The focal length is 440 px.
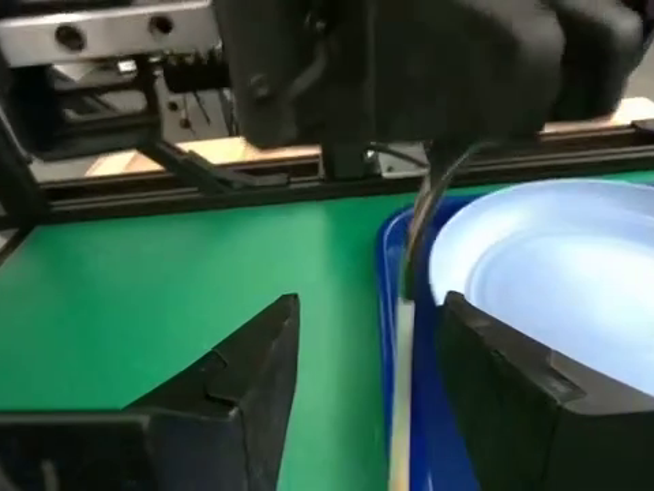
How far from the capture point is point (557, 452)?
2.24 inches

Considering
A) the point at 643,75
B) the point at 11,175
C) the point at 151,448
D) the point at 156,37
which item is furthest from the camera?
the point at 643,75

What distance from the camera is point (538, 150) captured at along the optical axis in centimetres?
46.3

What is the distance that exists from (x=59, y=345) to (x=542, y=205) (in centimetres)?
40.6

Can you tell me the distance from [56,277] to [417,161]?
0.368 meters

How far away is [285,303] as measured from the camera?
0.324 feet

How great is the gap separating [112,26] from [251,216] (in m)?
0.356

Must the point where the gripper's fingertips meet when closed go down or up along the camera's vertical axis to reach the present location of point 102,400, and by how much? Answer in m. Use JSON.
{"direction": "down", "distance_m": 0.088}

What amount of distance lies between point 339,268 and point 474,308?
0.284m

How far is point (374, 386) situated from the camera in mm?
284

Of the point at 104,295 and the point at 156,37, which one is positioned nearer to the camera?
the point at 156,37

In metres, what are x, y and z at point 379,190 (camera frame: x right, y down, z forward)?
(0.053, -0.056, 0.447)

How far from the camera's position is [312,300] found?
35.0 centimetres

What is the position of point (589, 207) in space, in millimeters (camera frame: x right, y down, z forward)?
(216, -31, 357)

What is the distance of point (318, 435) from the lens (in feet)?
0.861

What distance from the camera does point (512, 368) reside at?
0.067m

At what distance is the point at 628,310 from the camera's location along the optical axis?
0.292 metres

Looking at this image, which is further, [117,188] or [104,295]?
[117,188]

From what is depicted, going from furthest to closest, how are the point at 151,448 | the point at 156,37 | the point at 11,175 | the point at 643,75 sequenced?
the point at 643,75, the point at 11,175, the point at 156,37, the point at 151,448

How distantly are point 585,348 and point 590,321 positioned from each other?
25mm

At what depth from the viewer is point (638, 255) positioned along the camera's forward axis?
0.326 m

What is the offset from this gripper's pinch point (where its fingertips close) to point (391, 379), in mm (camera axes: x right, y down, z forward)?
(27, 65, 164)

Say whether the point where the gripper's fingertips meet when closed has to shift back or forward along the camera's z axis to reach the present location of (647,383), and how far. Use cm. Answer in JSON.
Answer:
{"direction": "forward", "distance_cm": 14.2}

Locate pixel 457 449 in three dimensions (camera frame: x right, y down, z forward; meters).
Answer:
(0.072, 0.113, 0.243)

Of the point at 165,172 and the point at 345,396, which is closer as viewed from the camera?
the point at 345,396

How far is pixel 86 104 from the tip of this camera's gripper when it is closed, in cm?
9.5

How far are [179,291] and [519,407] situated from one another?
350 mm
